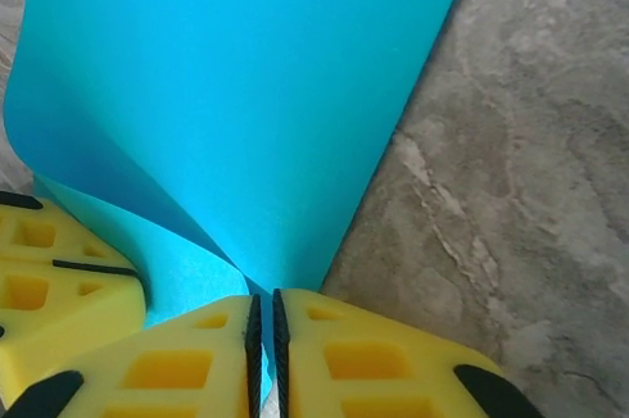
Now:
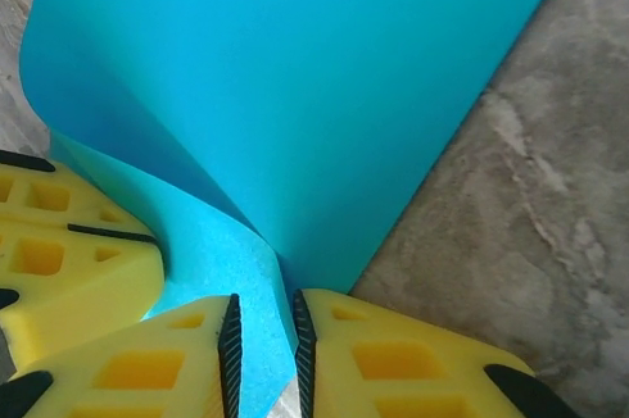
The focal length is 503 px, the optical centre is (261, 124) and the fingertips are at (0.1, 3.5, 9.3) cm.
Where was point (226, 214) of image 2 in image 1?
[199, 246]
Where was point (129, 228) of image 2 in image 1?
[111, 263]
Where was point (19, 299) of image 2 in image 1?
[5, 334]
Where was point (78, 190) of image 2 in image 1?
[64, 226]
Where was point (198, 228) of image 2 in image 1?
[175, 260]
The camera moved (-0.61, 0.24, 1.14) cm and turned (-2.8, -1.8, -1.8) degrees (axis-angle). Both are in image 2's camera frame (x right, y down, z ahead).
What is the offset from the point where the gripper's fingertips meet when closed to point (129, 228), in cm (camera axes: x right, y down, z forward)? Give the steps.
Same point in image 1: (111, 263)
Lens distortion: small
With the camera's turn undone = (111, 263) rotated by (2.8, 1.8, 1.8) degrees = (126, 231)
Disparity in x = 126 - 129 = -3 px, too small to triangulate
Depth by eye ≈ 12.3 cm
Right of the camera = (x - centre x) * depth / focal length = (129 - 261) * 12.3 / 503 = -3.2 cm
Down from the camera = (y - centre y) * depth / focal length = (228 - 124) * 12.3 / 503 = 2.5 cm
From the fingertips = (right, down, depth) - fingertips = (-3.2, 2.5, 12.3) - (0.1, 3.5, 9.3) = (-3.3, -1.0, 3.0) cm
Would closing now pinch that exact spot? no
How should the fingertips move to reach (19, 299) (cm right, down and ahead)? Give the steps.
Same point in image 1: (5, 334)
Lens distortion: small
With the camera's turn undone = (5, 334) rotated by (2.8, 1.8, 1.8) degrees = (23, 295)
Disparity in x = 23 - 19 = 4 px, too small to triangulate
Depth by eye ≈ 9.4 cm
Right of the camera = (x - centre x) * depth / focal length = (19 - 261) * 9.4 / 503 = -4.5 cm
Down from the camera = (y - centre y) * depth / focal length = (299 - 124) * 9.4 / 503 = 3.3 cm
From the fingertips = (right, down, depth) - fingertips = (-4.5, 3.3, 9.4) - (0.1, 3.5, 9.3) = (-4.6, -0.2, 0.1) cm
Would closing now pinch that exact spot? maybe
